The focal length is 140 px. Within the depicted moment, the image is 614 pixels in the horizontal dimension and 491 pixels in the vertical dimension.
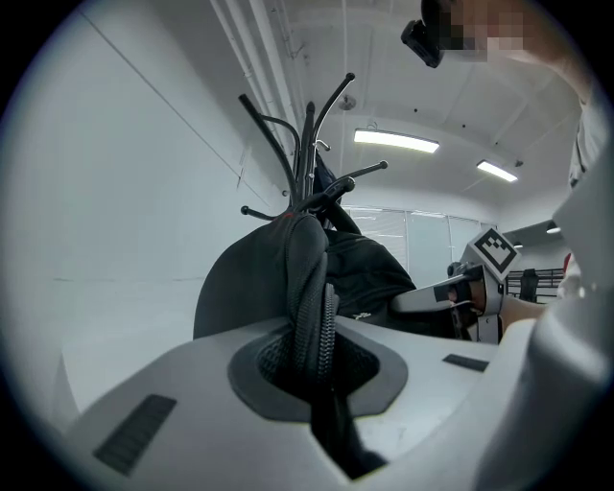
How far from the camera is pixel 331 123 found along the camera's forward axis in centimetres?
197.3

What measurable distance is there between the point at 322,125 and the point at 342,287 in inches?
109.90

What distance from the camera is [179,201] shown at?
776 mm

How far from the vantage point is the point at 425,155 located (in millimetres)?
2132

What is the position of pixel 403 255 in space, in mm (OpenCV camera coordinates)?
(1759, 210, 2414)

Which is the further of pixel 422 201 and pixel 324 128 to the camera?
pixel 422 201

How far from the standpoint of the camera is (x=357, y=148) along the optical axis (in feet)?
7.66

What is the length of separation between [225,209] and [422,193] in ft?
11.27

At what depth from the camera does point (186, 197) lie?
2.718 ft

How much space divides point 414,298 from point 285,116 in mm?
1817

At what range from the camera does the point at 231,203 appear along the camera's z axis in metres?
1.36

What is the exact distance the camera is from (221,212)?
47.79 inches

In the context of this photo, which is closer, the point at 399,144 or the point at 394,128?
the point at 399,144

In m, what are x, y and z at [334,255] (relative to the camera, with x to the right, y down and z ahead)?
(0.036, 0.016, 0.201)

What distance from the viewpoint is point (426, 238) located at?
2.38 m

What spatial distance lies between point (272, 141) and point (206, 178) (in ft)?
3.80

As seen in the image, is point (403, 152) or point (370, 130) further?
point (403, 152)

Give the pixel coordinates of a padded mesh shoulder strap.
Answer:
[309,288]
